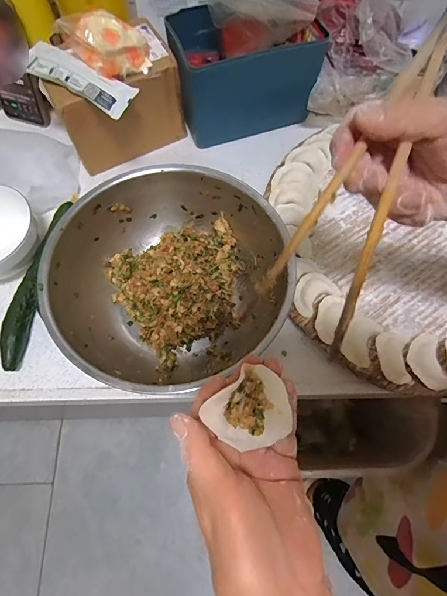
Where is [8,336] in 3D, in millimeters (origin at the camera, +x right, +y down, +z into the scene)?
(-258, 46, 426)

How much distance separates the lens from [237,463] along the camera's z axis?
23.3 centimetres

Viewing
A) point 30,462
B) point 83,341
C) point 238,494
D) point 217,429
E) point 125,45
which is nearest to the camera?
point 238,494

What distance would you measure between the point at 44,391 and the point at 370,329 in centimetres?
39.9

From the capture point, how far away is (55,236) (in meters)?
0.398

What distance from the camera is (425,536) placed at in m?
0.381

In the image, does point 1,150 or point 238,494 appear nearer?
point 238,494

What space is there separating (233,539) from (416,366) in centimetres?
31.4

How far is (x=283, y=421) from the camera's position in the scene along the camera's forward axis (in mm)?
238

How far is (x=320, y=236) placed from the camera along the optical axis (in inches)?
19.22

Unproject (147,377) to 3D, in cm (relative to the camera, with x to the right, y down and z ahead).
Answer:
(-8.6, 9.0, 40.5)

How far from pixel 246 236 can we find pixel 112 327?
0.207 m

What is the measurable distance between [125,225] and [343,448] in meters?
0.459

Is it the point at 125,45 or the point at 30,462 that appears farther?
the point at 30,462

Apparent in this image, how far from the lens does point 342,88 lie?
20.91 inches

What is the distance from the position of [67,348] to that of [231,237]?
0.244m

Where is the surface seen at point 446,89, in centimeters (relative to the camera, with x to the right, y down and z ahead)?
(37.0, -34.5, 59.0)

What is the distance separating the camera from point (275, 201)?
19.52 inches

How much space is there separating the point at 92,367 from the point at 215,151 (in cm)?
39.3

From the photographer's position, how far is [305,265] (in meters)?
0.464

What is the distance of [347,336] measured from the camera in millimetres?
411

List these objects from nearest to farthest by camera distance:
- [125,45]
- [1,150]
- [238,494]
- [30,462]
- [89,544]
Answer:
[238,494] < [125,45] < [1,150] < [89,544] < [30,462]

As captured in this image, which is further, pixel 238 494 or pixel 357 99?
pixel 357 99
